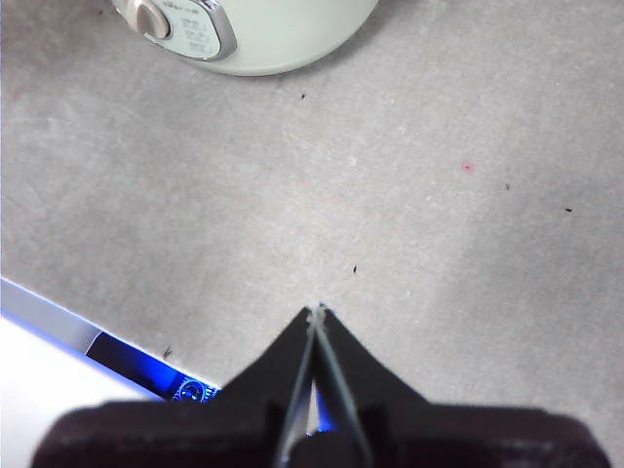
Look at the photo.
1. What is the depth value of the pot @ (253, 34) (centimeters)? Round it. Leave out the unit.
33
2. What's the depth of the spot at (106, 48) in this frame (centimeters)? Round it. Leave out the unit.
42
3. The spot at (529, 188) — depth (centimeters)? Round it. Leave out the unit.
37
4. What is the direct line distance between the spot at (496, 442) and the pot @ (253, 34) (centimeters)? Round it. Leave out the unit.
33
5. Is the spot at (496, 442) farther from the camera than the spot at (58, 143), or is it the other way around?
spot at (58, 143)
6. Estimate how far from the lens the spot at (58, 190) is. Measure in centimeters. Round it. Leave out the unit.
38
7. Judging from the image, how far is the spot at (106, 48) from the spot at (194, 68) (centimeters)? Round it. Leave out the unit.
9
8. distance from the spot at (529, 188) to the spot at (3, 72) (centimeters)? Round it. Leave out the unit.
49
